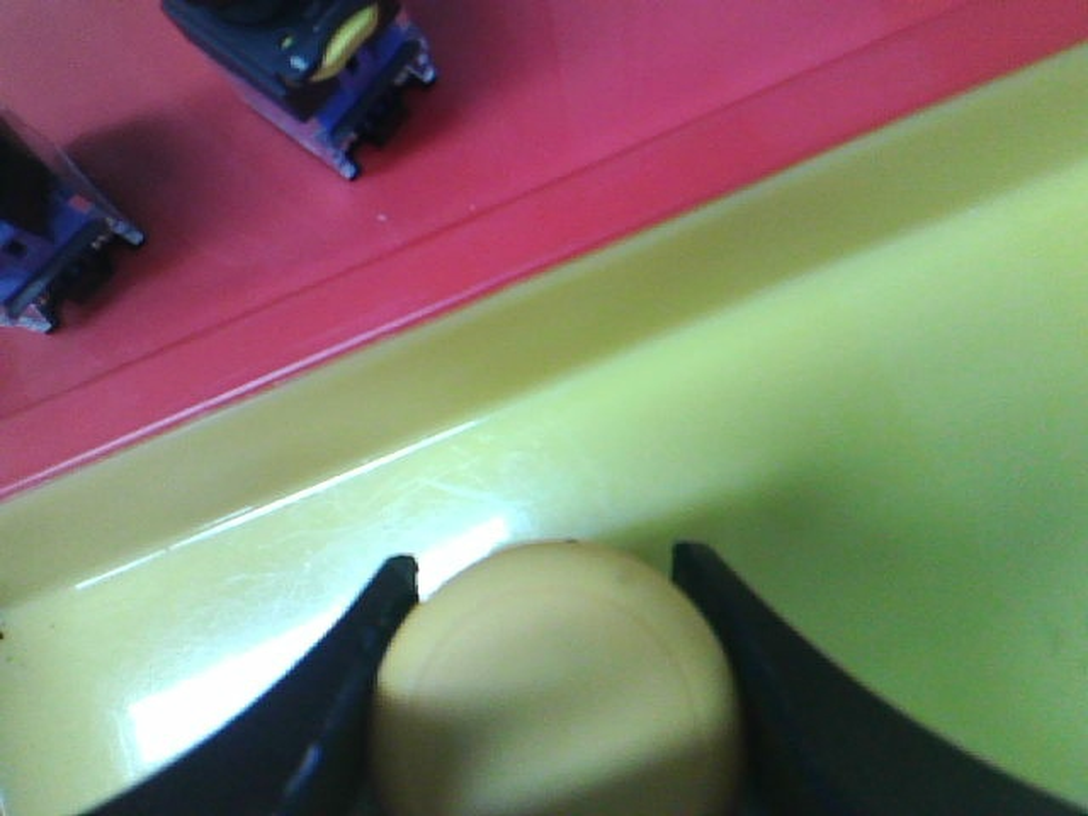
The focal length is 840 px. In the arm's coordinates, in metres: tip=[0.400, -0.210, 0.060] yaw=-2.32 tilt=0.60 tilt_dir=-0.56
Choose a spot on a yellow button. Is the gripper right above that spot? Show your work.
Yellow button: pixel (558, 689)
Spot straight below the gripper: (560, 618)
Gap right in the picture ≈ 0.005 m
Gap up in the picture ≈ -0.005 m
Picture right, in the arm's axes = (cos(yaw), sin(yaw)) = (cos(-2.32), sin(-2.32)) = (-0.681, -0.732)
Picture up, in the arm's axes = (-sin(yaw), cos(yaw)) = (0.732, -0.681)
Move = gap right × picture right + gap up × picture up = 0.005 × (-0.681, -0.732) + (-0.005) × (0.732, -0.681) = (-0.007, 0.000) m
Target = tip + move = (0.400, -0.210) + (-0.007, 0.000) = (0.393, -0.210) m
Length of the move = √((-0.007)² + 0.000²) = 0.007 m
Lined up (within 0.02 m)? 0.007 < 0.02, so yes
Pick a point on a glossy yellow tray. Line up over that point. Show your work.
Glossy yellow tray: pixel (832, 408)
Spot straight below the gripper: (560, 618)
Gap right in the picture ≈ 0.048 m
Gap up in the picture ≈ 0.036 m
Picture right, in the arm's axes = (cos(yaw), sin(yaw)) = (cos(-2.32), sin(-2.32)) = (-0.681, -0.732)
Picture up, in the arm's axes = (-sin(yaw), cos(yaw)) = (0.732, -0.681)
Move = gap right × picture right + gap up × picture up = 0.048 × (-0.681, -0.732) + 0.036 × (0.732, -0.681) = (-0.006, -0.060) m
Target = tip + move = (0.400, -0.210) + (-0.006, -0.060) = (0.394, -0.270) m
Length of the move = √((-0.006)² + (-0.060)²) = 0.060 m
Lined up to begin with (within 0.02 m)? 0.060 ≥ 0.02, so no
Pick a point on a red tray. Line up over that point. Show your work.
Red tray: pixel (561, 119)
Spot straight below the gripper: (560, 618)
Gap right in the picture ≈ -0.002 m
Gap up in the picture ≈ 0.101 m
Picture right, in the arm's axes = (cos(yaw), sin(yaw)) = (cos(-2.32), sin(-2.32)) = (-0.681, -0.732)
Picture up, in the arm's axes = (-sin(yaw), cos(yaw)) = (0.732, -0.681)
Move = gap right × picture right + gap up × picture up = -0.002 × (-0.681, -0.732) + 0.101 × (0.732, -0.681) = (0.075, -0.067) m
Target = tip + move = (0.400, -0.210) + (0.075, -0.067) = (0.475, -0.277) m
Length of the move = √(0.075² + (-0.067)²) = 0.101 m
Lined up to begin with (within 0.02 m)? 0.101 ≥ 0.02, so no
